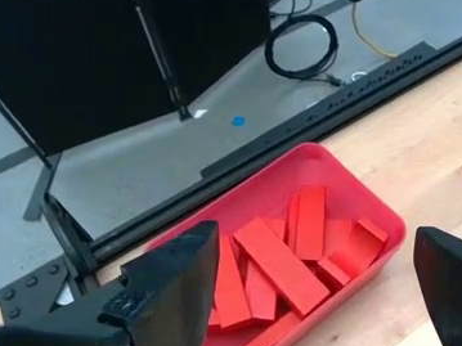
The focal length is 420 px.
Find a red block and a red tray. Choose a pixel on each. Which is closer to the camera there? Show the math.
Red block: at (296, 283), depth ~ 33.1 cm
Red tray: at (308, 166), depth ~ 38.4 cm
Compare the depths: 33.1 < 38.4
Closer: red block
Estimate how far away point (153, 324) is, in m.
0.063
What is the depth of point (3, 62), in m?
1.223
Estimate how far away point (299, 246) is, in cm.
36.1
